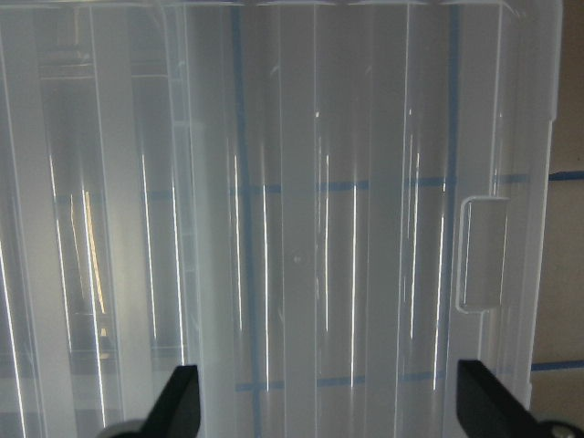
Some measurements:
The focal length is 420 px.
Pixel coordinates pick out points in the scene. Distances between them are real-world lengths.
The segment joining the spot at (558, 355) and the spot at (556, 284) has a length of 94 millimetres.
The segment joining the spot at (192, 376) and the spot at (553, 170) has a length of 496 millimetres.
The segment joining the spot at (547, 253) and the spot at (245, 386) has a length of 393 millimetres.
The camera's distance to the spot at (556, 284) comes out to 512 millimetres.
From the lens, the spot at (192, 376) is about 136 millimetres away.
